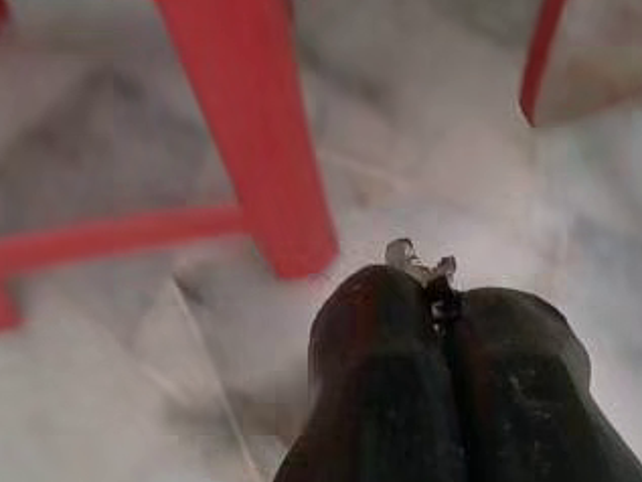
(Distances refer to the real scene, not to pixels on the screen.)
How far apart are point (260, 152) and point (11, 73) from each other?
1.388 feet

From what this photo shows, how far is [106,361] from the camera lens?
0.73m

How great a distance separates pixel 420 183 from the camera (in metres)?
0.80

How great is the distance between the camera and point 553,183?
78.7cm

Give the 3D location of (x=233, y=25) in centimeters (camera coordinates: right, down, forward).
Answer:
(-4.7, -11.6, 45.4)

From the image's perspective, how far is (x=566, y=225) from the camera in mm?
768

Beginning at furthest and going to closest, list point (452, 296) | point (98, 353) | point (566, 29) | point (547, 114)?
point (98, 353), point (547, 114), point (566, 29), point (452, 296)

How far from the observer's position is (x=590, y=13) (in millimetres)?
423

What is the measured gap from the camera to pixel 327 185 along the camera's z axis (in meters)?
0.80

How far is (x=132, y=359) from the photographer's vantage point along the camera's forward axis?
0.73m

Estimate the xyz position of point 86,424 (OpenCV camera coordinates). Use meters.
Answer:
(-0.197, 0.154, 0.704)

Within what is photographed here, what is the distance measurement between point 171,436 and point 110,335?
0.361ft

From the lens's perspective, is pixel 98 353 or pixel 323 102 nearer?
pixel 98 353

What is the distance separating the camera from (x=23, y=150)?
2.743 ft

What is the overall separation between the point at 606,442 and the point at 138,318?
711 millimetres

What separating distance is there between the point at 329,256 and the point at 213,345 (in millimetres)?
129

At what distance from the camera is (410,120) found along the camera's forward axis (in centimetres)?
82.3

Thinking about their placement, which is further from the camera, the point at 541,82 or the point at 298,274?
the point at 298,274

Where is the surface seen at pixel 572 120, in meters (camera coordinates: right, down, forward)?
(0.163, -0.079, 0.529)

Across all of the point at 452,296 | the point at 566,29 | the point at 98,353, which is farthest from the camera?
the point at 98,353

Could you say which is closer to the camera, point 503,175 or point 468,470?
point 468,470

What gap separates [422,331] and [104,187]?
0.77 meters
